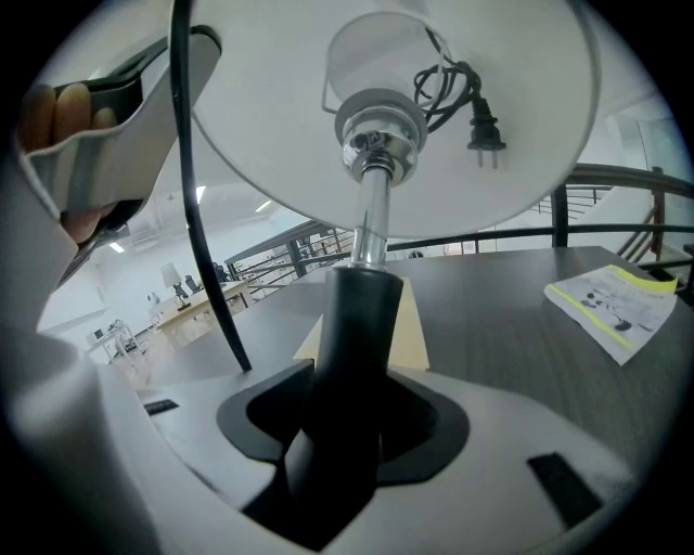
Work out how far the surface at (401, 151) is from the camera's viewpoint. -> Looks like 82 mm.
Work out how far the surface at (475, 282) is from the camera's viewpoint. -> Looks like 323 mm.
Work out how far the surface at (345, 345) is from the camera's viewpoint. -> Looks like 69 mm.
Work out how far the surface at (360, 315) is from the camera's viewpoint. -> Looks like 69 mm.
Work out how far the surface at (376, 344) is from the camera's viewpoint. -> Looks like 70 mm.
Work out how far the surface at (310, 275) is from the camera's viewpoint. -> Looks like 796 mm.
